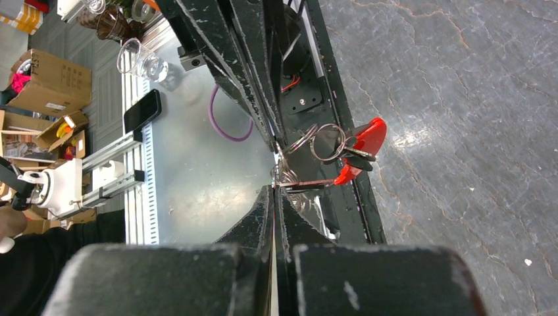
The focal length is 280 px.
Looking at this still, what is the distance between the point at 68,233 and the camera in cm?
96.0

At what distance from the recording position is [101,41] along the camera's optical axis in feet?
8.788

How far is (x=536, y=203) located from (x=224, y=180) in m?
0.484

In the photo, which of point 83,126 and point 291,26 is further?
point 83,126

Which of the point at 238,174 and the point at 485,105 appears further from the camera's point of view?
the point at 238,174

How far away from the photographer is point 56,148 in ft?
8.035

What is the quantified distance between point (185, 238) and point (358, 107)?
1.458ft

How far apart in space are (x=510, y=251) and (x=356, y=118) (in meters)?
0.265

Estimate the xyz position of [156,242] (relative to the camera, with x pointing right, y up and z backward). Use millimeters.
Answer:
(-280, -194, -653)

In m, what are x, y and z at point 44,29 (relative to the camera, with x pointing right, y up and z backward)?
(-2.899, 1.597, -3.488)

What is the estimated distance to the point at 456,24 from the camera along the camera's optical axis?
1.348ft

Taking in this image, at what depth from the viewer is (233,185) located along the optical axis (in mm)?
566

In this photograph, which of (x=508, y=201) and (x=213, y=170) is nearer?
(x=508, y=201)

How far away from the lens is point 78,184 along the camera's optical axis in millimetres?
806

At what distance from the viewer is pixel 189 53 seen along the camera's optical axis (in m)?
0.197

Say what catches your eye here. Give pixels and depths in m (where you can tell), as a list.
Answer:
- red strap (370, 135): 0.189 m
- rings (326, 141)

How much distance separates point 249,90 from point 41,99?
3049mm

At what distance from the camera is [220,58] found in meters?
0.149
